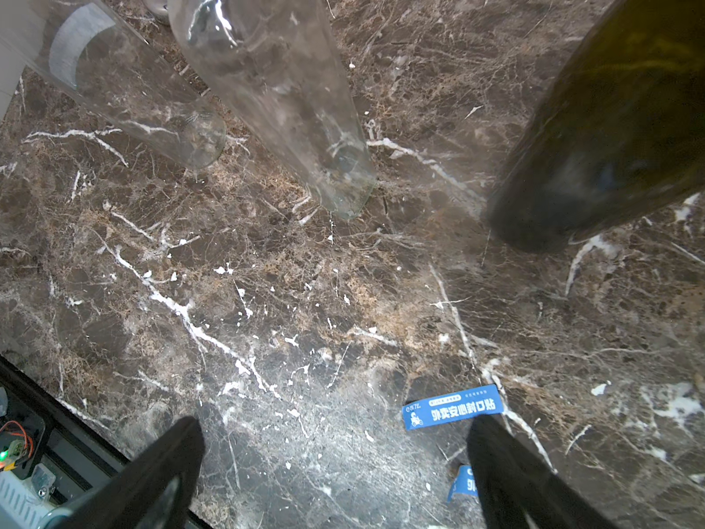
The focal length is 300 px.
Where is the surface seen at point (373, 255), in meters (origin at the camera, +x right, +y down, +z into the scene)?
(0.019, -0.008, 0.284)

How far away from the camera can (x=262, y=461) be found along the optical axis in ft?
0.92

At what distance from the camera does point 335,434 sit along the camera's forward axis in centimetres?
26.9

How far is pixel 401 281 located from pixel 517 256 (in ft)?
0.32

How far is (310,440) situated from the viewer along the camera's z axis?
0.27 meters

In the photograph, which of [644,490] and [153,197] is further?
[153,197]

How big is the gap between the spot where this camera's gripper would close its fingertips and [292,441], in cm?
21.6

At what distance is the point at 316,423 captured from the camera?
0.900ft

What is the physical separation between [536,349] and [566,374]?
0.084 ft

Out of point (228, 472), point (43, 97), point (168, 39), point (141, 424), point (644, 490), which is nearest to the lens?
point (644, 490)

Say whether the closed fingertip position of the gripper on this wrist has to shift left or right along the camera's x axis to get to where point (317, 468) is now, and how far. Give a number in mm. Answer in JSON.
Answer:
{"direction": "left", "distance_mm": 27}

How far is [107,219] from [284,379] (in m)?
0.31

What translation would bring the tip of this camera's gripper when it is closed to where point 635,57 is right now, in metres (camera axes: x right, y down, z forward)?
(0.098, -0.114, 0.007)

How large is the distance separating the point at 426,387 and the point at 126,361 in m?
0.34

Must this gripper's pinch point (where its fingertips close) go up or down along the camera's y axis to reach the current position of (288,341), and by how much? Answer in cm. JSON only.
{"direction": "down", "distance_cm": 2.1}

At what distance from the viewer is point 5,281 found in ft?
1.29

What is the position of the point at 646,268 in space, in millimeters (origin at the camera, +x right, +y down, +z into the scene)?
(222, 3, 238)

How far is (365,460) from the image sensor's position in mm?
261

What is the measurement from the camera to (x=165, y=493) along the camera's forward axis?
0.252ft

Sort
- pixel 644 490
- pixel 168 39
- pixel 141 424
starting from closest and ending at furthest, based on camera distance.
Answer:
pixel 644 490, pixel 141 424, pixel 168 39

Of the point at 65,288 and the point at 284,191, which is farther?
the point at 65,288

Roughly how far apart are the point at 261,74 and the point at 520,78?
26.2 centimetres

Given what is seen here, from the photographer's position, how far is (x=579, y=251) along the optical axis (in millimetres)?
249

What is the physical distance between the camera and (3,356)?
0.38 m

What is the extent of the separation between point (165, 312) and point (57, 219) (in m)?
0.23

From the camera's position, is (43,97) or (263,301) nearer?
(263,301)

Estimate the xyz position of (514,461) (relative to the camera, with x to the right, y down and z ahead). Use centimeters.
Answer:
(4.0, 4.6, 7.7)
